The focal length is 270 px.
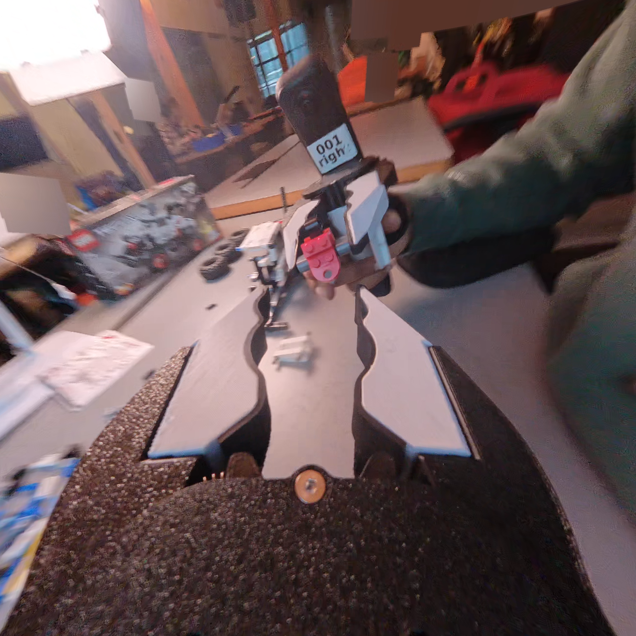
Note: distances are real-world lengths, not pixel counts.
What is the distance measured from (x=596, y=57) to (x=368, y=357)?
372 mm

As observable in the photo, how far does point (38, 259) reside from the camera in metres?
0.918

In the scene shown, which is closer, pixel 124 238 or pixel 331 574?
pixel 331 574

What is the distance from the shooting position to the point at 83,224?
45.7cm

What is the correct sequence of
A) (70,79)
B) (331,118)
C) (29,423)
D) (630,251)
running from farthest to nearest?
(70,79) > (29,423) > (331,118) > (630,251)

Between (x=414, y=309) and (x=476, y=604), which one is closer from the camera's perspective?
(x=476, y=604)

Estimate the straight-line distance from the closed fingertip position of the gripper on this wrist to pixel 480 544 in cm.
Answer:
12.3

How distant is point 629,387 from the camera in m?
0.146

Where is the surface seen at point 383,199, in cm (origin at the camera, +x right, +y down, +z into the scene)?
(4.2, -7.7, 17.4)

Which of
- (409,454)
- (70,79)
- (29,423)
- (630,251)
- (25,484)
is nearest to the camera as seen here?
(409,454)

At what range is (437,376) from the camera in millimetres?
83

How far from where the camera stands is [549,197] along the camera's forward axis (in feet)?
0.967

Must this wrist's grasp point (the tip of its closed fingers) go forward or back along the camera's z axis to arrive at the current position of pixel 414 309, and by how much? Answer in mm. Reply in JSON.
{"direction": "forward", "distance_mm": 153}

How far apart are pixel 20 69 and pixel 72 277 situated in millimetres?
1173

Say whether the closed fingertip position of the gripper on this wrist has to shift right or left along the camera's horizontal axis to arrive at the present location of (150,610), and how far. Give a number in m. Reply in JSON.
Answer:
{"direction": "left", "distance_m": 0.024}

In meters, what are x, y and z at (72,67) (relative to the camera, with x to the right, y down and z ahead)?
(-0.463, -0.471, 0.502)

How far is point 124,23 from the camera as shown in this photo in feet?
1.575

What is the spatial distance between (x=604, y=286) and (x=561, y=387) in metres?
0.073

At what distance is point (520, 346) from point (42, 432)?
0.508 m

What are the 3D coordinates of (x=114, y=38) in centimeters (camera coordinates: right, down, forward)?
(-39.1, -53.6, 51.2)

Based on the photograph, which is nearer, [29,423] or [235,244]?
[29,423]

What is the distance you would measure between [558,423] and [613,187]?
0.894 feet

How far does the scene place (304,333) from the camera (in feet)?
1.057

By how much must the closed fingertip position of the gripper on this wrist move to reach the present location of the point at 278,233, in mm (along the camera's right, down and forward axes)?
(-58, -110, 238)

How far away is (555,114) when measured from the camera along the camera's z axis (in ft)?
0.906

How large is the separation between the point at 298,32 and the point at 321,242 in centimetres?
667.4

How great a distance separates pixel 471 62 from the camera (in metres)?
3.426
